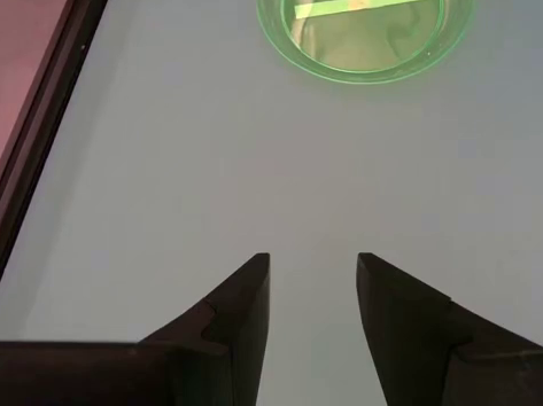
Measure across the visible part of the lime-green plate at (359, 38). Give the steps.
Physical span: about 13.6 cm
Opposite edges: (269, 38), (459, 38)
Apparent span = 459 - 269 = 190 px
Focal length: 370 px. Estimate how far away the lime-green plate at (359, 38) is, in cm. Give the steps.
Distance from the camera = focal length * physical span / apparent span = 370 * 13.6 / 190 = 26.5 cm
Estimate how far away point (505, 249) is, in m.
0.226
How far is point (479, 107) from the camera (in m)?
0.248
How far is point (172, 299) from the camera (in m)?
0.238
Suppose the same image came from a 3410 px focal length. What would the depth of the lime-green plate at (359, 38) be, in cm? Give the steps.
Distance from the camera = focal length * physical span / apparent span = 3410 * 13.6 / 190 = 244.1 cm
